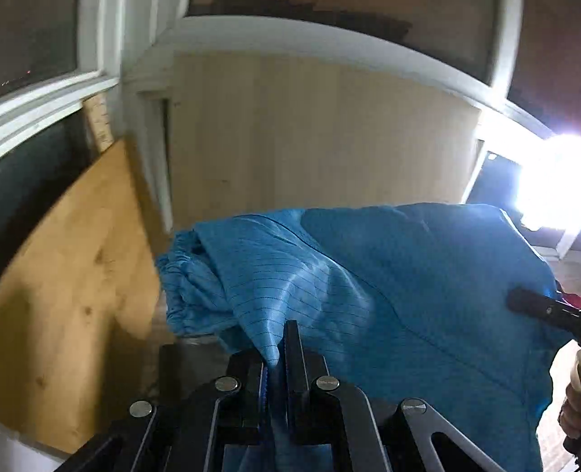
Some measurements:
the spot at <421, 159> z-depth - 0.436 m.
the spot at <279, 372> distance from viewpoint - 0.098 m.
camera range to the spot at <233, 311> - 0.114 m.
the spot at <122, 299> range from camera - 0.358 m.
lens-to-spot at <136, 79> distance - 0.328 m.
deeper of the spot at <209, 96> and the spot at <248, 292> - The spot at <209, 96>.
